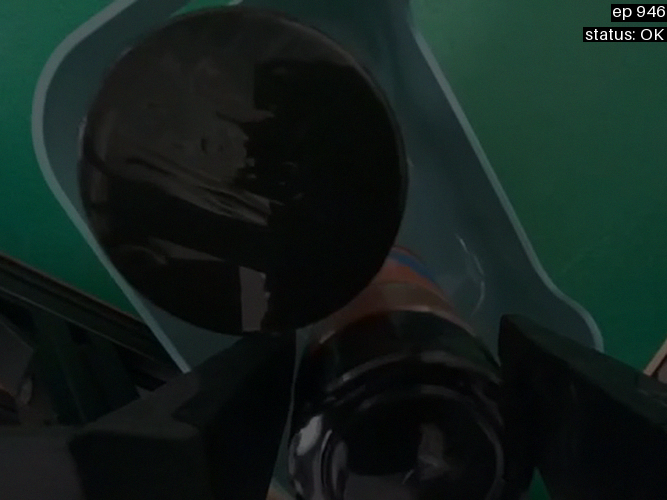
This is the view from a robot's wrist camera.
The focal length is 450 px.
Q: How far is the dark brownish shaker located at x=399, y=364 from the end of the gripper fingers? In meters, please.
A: Around 0.033 m.
